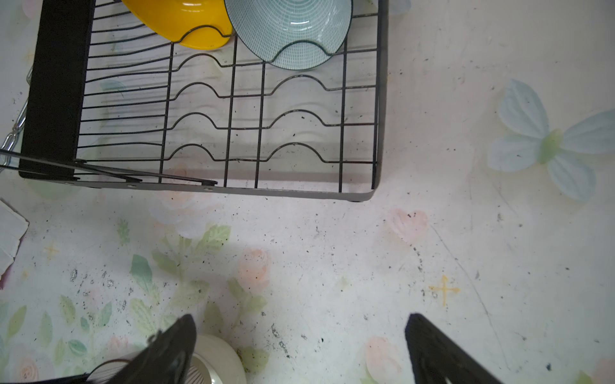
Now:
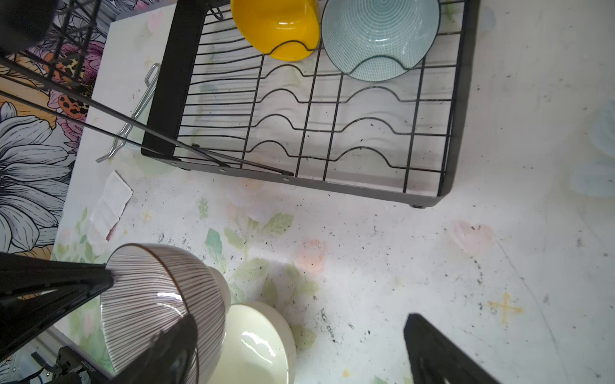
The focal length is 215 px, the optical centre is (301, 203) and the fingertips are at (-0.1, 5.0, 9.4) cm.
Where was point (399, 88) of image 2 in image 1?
[325, 76]
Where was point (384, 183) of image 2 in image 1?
[321, 180]
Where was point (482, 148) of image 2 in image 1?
[410, 134]
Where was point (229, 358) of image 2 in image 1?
out of view
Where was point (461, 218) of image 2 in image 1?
[398, 207]
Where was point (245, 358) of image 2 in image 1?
out of view
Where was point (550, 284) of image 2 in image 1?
[479, 260]
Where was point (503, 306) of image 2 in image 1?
[442, 288]
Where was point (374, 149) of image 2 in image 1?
[305, 144]
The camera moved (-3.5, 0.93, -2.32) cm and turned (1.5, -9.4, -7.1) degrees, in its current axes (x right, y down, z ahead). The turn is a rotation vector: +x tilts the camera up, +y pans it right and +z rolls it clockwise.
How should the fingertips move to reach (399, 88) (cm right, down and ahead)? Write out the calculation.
Same point in image 1: (325, 76)
Lens distortion: small
With the camera's turn undone = (325, 76) rotated by (-1.5, 9.4, 7.1) degrees = (377, 85)
Shift in x = 377 − 399 = -22 px
Pixels from centre = 377 − 301 = 76 px
Depth = (focal length × move right − pixels from centre × move ahead) ÷ shift = (215 × (-3.5) − 76 × (-2.32)) ÷ (-22) = (-752.5 − (-176.32)) ÷ (-22) = -576.18 ÷ (-22) = 26.2 cm
Right of the camera ≈ 11.9 cm
Down from the camera ≈ -13.1 cm
From the fingertips = (right, down, depth) − fingertips = (11.9, -13.1, 26.2) − (-0.1, 5.0, 9.4) = (12.0, -18.1, 16.8) cm
If I closed now, would that point be between the fingertips? no
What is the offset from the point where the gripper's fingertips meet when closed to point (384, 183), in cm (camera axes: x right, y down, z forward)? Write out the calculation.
Same point in image 1: (321, 180)
Lens distortion: small
With the camera's turn undone = (321, 180) rotated by (-1.5, 9.4, 7.1) degrees = (360, 190)
Shift in x = 360 − 384 = -24 px
Pixels from centre = 360 − 301 = 59 px
Depth = (focal length × move right − pixels from centre × move ahead) ÷ shift = (215 × (-3.5) − 59 × (-2.32)) ÷ (-24) = (-752.5 − (-136.88)) ÷ (-24) = -615.62 ÷ (-24) = 25.7 cm
Right of the camera ≈ 9.9 cm
Down from the camera ≈ -2.2 cm
From the fingertips = (right, down, depth) − fingertips = (9.9, -2.2, 25.7) − (-0.1, 5.0, 9.4) = (10.0, -7.2, 16.3) cm
If I closed now, would that point be between the fingertips? no
